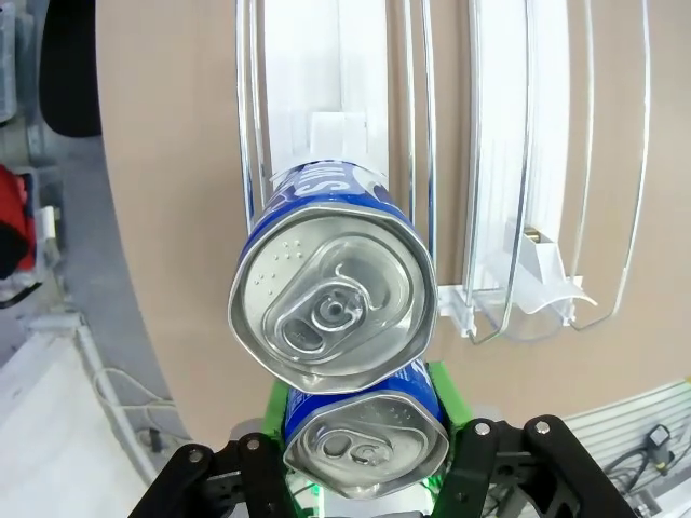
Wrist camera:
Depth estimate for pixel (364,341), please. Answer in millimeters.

The depth is 91 mm.

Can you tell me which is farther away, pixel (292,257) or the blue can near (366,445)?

The blue can near (366,445) is more distant.

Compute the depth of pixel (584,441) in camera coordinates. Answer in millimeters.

Looks like 558 mm.

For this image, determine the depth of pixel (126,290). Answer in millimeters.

Approximately 1215 mm.

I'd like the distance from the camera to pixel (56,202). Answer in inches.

Its depth is about 42.0 in.

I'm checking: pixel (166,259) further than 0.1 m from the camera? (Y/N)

Y

